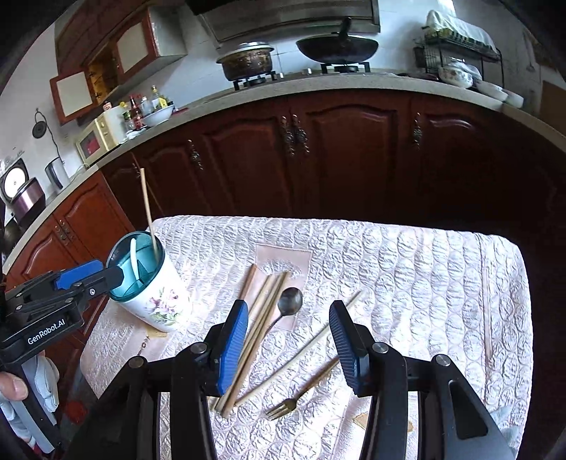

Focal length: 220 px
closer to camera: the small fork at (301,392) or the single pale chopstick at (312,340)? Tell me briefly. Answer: Closer: the small fork
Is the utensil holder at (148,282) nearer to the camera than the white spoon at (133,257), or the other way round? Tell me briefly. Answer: The utensil holder.
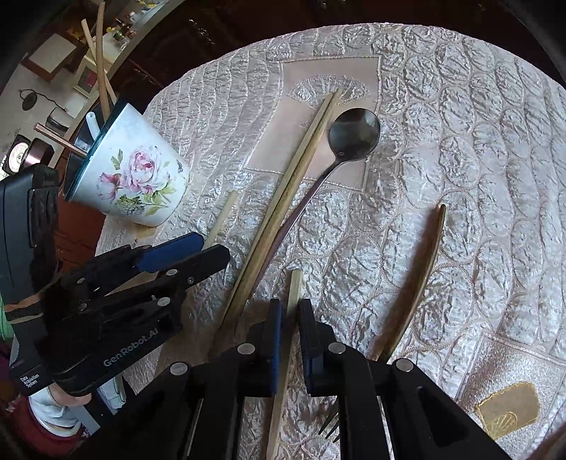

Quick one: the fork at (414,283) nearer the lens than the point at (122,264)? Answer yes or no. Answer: Yes.
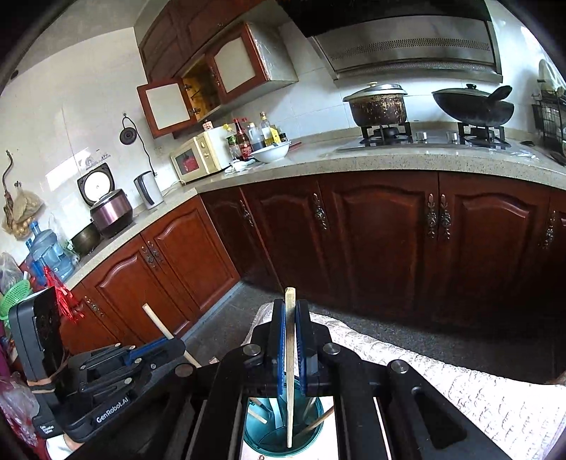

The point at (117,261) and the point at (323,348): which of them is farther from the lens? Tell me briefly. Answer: That would be the point at (117,261).
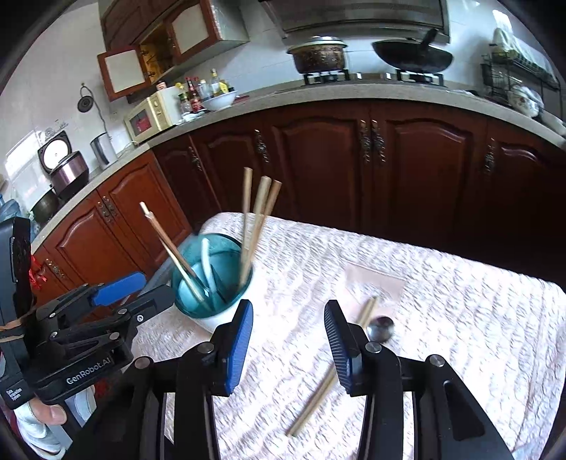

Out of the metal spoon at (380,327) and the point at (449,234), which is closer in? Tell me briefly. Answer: The metal spoon at (380,327), it seems.
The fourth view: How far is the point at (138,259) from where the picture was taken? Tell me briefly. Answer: About 112.0 cm.
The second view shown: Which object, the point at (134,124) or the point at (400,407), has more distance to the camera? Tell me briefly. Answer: The point at (134,124), by depth.
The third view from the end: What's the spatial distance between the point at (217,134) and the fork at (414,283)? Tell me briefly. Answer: That's roughly 23.6 cm.
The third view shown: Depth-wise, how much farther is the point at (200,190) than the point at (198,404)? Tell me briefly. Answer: Approximately 108.5 cm.
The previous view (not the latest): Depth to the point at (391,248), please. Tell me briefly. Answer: It's 69.8 cm away.
